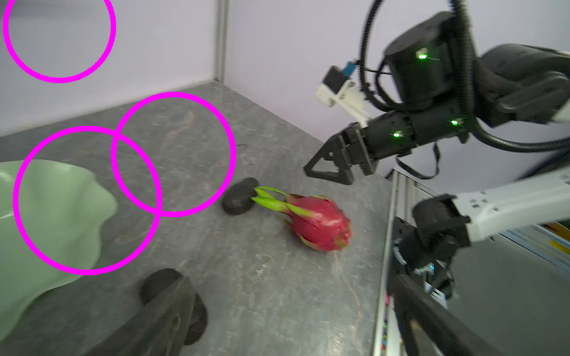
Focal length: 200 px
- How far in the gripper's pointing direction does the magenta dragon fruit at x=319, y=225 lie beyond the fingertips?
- Approx. 19.7 centimeters.
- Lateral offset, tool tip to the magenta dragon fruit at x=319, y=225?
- About 5.4 centimeters right.
